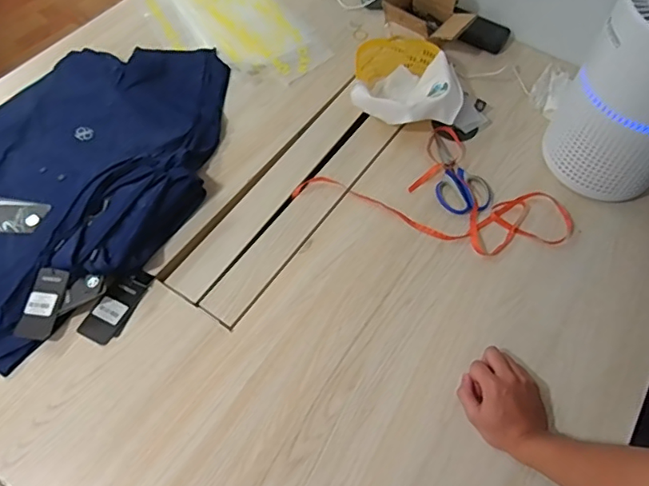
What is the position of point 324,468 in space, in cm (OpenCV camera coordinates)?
(0.1, 28.0, 64.7)

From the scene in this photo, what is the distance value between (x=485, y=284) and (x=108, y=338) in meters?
0.548

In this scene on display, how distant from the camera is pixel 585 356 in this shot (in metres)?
0.726

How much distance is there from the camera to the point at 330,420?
675mm

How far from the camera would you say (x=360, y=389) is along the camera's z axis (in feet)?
2.283

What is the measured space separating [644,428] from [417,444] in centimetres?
87.7

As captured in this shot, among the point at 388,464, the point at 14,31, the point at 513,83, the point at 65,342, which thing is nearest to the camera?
the point at 388,464

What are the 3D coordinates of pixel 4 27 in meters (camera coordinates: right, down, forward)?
(-1.286, -0.868, 2.133)

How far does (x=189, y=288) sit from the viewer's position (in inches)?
30.33

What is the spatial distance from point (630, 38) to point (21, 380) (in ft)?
3.000

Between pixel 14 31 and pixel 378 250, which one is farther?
pixel 14 31

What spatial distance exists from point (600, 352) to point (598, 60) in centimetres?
42.1

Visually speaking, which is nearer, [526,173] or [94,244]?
[94,244]

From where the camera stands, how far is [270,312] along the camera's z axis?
29.45 inches

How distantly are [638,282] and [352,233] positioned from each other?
0.452 meters

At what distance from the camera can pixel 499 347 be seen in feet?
2.386

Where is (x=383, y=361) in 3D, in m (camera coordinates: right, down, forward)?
(0.082, 0.165, 0.719)

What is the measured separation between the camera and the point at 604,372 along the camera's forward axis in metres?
0.713

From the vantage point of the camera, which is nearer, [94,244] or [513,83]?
[94,244]

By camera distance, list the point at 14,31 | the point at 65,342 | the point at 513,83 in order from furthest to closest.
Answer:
the point at 14,31 → the point at 513,83 → the point at 65,342

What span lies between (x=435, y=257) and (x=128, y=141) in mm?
546

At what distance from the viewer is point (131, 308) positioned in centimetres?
75.0

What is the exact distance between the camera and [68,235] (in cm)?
76.4
